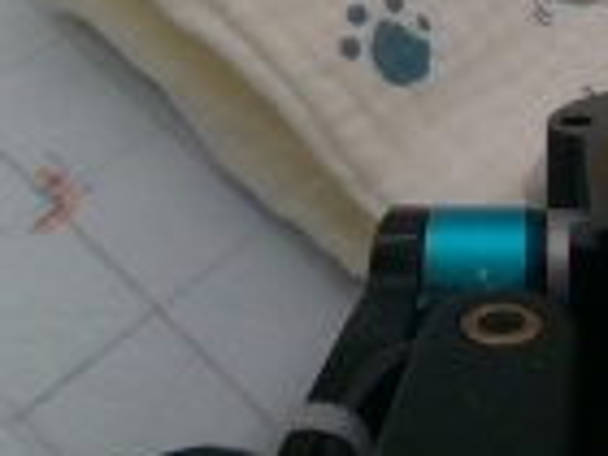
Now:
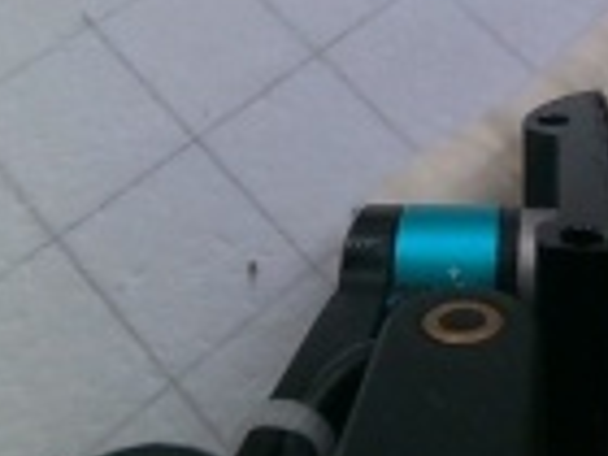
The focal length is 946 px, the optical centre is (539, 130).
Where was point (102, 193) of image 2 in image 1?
out of view
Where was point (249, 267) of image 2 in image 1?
out of view
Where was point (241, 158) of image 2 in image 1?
out of view
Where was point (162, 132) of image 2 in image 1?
out of view
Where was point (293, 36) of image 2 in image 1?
out of view
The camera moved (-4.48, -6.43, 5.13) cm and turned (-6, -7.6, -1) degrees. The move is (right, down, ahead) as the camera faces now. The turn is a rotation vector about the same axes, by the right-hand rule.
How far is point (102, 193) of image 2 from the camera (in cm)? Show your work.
Match in image 1: out of view, so can't triangulate
Depth by eye ~ 11.6 cm
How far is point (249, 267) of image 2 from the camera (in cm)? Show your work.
Match in image 1: out of view, so can't triangulate
Depth by eye ~ 11.3 cm
